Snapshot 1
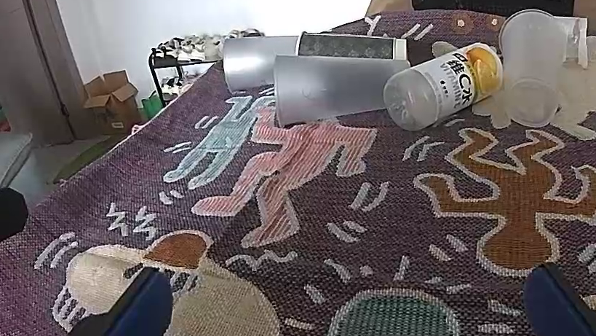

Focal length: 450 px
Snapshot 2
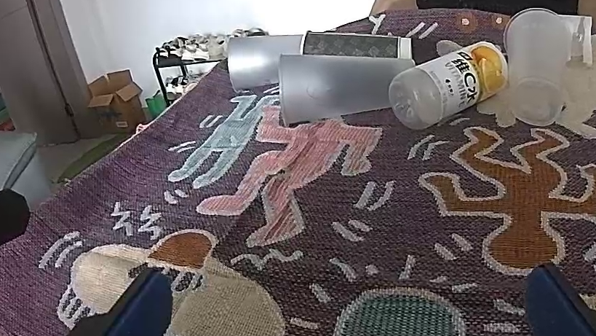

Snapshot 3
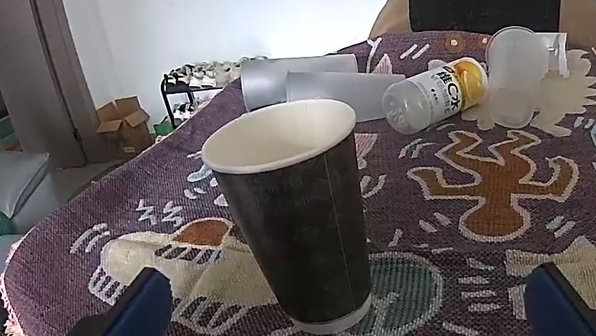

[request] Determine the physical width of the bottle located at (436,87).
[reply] 0.061 metres wide.
